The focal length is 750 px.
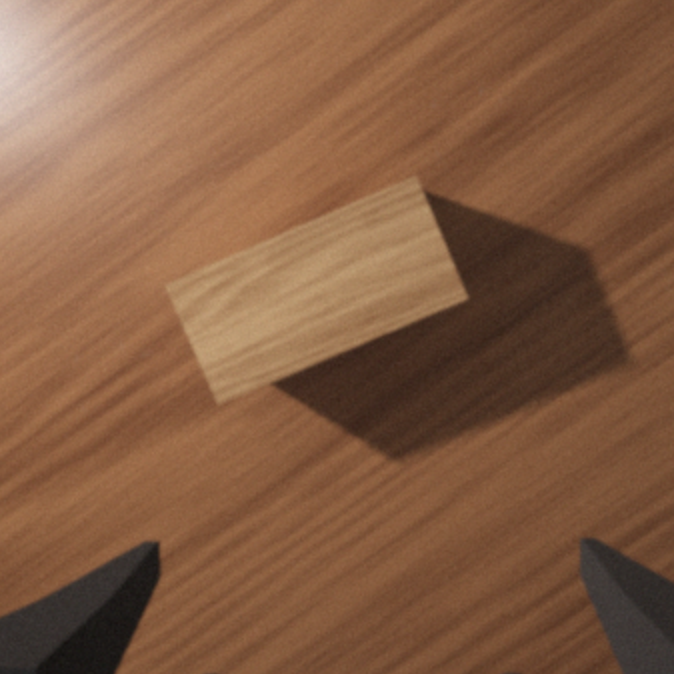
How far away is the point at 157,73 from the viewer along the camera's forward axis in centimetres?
36.3

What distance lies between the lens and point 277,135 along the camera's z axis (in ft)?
1.197

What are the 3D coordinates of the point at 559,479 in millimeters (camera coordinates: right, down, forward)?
(113, 72, 384)

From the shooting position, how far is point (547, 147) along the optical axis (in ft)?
1.177

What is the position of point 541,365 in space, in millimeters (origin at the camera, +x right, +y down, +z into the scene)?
(103, 14, 376)

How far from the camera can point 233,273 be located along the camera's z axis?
305 mm

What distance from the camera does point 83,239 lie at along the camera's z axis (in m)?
0.378

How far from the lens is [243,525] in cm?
39.6

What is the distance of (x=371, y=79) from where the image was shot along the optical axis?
1.175 feet

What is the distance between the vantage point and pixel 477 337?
37.5 centimetres

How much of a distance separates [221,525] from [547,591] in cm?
17.1
